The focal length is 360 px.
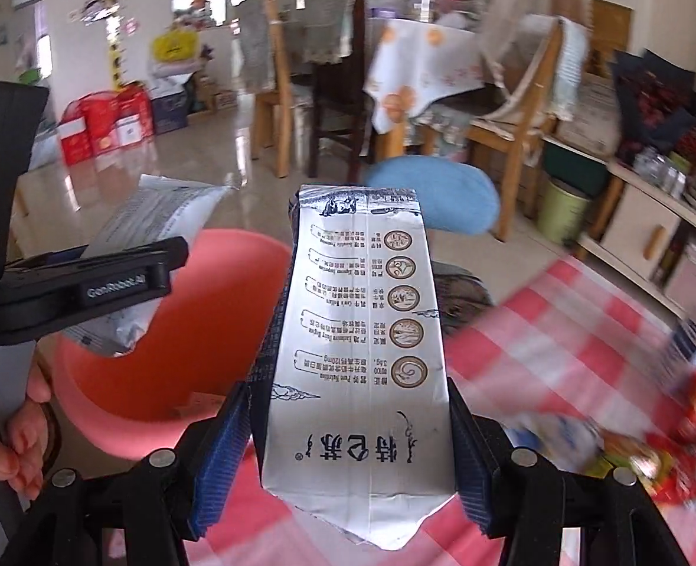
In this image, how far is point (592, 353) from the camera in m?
0.307

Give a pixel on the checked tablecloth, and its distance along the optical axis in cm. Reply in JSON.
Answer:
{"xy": [556, 334], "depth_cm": 32.7}

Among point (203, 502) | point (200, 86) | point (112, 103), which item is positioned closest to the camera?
point (203, 502)

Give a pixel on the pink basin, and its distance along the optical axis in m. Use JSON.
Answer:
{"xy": [207, 345], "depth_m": 0.372}

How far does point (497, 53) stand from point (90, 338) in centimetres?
125.0

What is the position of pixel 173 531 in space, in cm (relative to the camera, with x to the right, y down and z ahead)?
(-3.3, 4.6, 5.0)

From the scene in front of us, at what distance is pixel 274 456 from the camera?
90mm

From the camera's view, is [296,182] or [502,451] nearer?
[502,451]

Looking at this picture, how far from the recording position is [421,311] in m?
0.120

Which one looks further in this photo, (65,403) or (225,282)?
(225,282)

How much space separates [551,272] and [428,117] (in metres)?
1.089

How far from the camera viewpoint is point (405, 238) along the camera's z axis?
0.452 ft

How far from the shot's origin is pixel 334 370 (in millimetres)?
104

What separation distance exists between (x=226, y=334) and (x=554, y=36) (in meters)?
1.256

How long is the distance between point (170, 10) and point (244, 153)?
181.0 cm

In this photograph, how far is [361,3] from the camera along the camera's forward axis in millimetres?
953

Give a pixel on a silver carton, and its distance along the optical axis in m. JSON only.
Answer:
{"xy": [357, 358], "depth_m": 0.106}

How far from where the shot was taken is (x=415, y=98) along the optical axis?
114.7 centimetres

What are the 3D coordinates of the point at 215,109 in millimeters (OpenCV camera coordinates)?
(-1232, -1636, 2963)

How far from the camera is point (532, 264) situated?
125.4 centimetres
